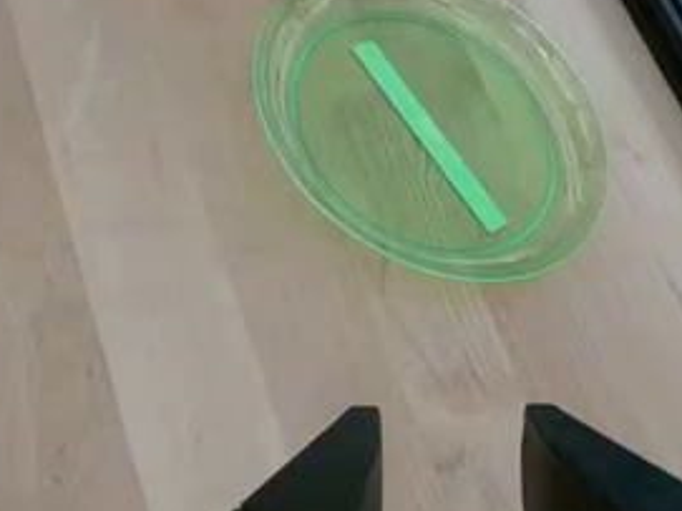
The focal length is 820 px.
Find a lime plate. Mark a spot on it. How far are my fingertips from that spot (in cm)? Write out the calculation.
Where the fingertips would meet: pixel (447, 437), depth: about 10.9 cm
Lime plate: pixel (378, 154), depth: about 32.5 cm
Forward = object depth - fingertip depth = 32.5 - 10.9 = 21.6 cm
Right of the fingertips: about -0.6 cm
Down from the fingertips: about -7.6 cm
Distance = sqrt(forward^2 + right^2 + down^2) = sqrt(21.6^2 + (-0.6)^2 + (-7.6)^2) = 22.9 cm
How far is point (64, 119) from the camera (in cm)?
28.2
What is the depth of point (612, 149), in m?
0.38
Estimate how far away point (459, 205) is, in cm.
32.9
